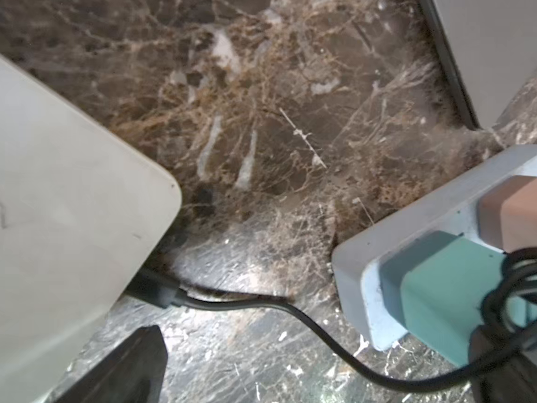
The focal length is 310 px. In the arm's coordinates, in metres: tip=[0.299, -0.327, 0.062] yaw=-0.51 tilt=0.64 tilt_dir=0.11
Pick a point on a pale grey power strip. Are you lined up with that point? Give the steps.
Pale grey power strip: at (444, 211)
Where the gripper would land if lowered straight down: (254, 278)
Offset right in the picture ≈ 0.092 m
Offset up in the picture ≈ 0.022 m
Picture right, in the arm's axes = (cos(yaw), sin(yaw)) = (cos(-0.51), sin(-0.51)) = (0.873, -0.488)
Picture up, in the arm's axes = (-sin(yaw), cos(yaw)) = (0.488, 0.873)
Move = offset right × picture right + offset up × picture up = 0.092 × (0.873, -0.488) + 0.022 × (0.488, 0.873) = (0.091, -0.026) m
New position = tip + move = (0.299, -0.327) + (0.091, -0.026) = (0.390, -0.353) m
Distance to move = √(0.091² + (-0.026)²) = 0.095 m
Lined up (within 0.02 m)? 0.095 ≥ 0.02, so no
